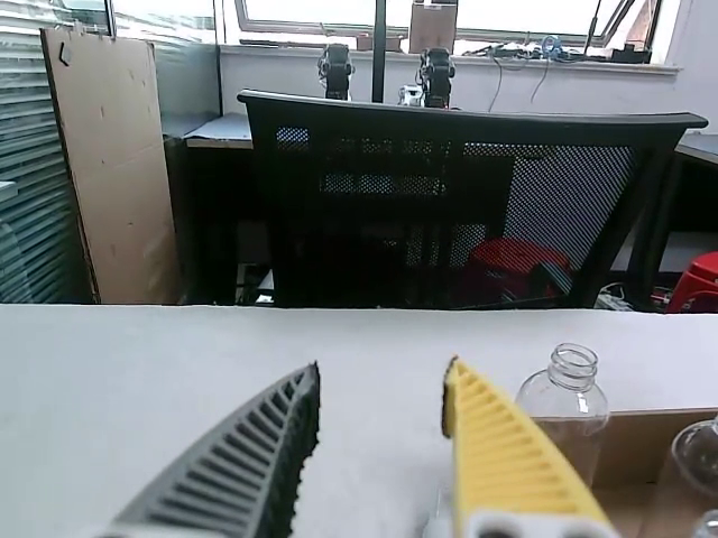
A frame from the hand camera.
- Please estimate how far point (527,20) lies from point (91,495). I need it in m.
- Roughly 2.289 m
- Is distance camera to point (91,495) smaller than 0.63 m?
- Yes
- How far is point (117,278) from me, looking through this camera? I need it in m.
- Roughly 1.064 m
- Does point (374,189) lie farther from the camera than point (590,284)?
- No
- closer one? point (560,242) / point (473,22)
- Point (560,242)
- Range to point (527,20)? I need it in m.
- Roughly 2.078 m
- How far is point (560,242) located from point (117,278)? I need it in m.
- Roughly 0.878 m
